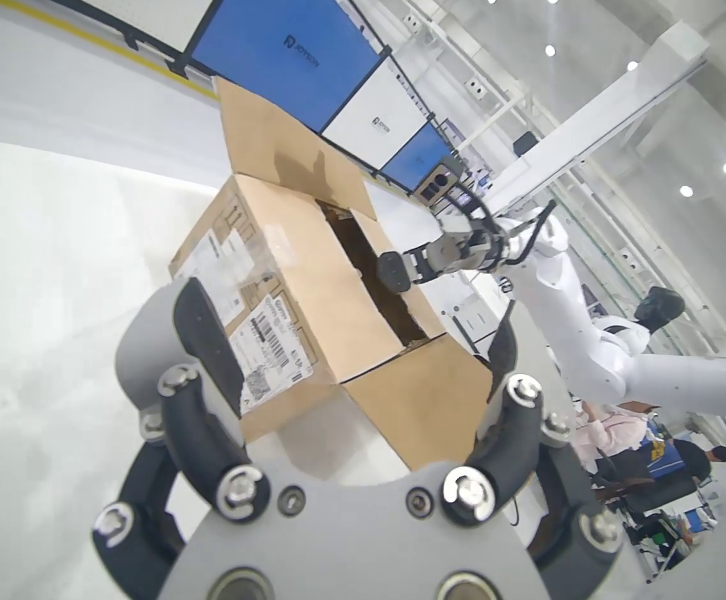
The spot at (167,14) and the spot at (637,485) differ in depth, and the closer of them is the spot at (167,14).
Of the spot at (212,181) and the spot at (634,288), nearest the camera position is the spot at (212,181).
Of the spot at (671,488) and the spot at (397,258), the one with the larger depth is the spot at (671,488).
In the real scene, the spot at (637,485) and the spot at (167,14) are separated by 15.1 feet, point to point.
From the look of it, the spot at (331,161) is 1.5 feet from the camera.
The vector from the spot at (331,161) to the spot at (212,181) has a length of 4.9 feet.
